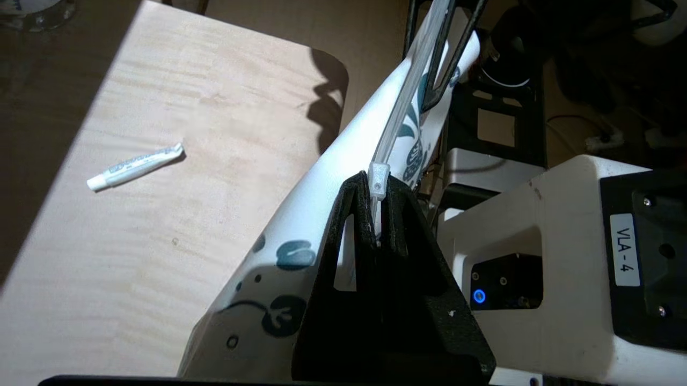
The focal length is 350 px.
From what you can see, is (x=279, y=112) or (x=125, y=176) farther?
(x=279, y=112)

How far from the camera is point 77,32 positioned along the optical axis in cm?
30.3

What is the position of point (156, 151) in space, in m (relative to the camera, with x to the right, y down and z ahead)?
(-0.154, -0.039, 0.286)

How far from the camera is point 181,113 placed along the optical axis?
30.2cm

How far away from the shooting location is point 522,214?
0.28 m

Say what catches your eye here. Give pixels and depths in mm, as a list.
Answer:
- small slider (378, 179): 114 mm
- pale wooden table (161, 134): 294 mm
- small white tube (133, 166): 269 mm

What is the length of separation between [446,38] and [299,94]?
0.669 feet

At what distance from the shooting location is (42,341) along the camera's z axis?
9.21 inches

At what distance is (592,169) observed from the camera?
21.6cm

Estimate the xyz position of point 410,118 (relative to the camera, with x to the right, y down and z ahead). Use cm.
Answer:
(2.7, -3.3, 14.1)

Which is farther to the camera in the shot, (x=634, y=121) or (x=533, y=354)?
(x=634, y=121)

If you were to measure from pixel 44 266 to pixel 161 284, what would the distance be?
0.08 meters

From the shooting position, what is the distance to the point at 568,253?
8.74 inches

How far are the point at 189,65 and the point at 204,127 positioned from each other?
6.5cm

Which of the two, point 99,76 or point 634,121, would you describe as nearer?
point 99,76

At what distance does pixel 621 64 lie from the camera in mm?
1523

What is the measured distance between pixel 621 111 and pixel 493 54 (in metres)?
1.42

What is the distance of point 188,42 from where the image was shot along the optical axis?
1.064 feet
